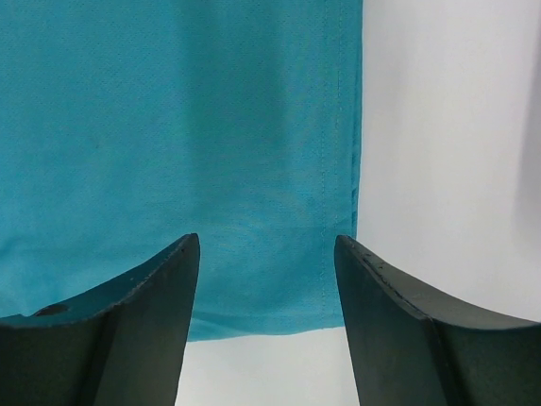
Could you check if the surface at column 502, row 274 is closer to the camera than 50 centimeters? Yes.
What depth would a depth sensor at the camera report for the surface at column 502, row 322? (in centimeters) About 6.6 centimeters.
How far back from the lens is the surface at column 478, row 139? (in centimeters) About 21.8 centimeters.
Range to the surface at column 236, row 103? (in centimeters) About 20.5 centimeters.
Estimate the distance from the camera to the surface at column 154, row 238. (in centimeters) About 23.3 centimeters.
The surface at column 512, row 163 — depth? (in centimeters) About 22.4 centimeters.
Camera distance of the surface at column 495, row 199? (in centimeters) About 23.2 centimeters.
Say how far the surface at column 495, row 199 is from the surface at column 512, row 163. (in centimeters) About 2.4 centimeters.
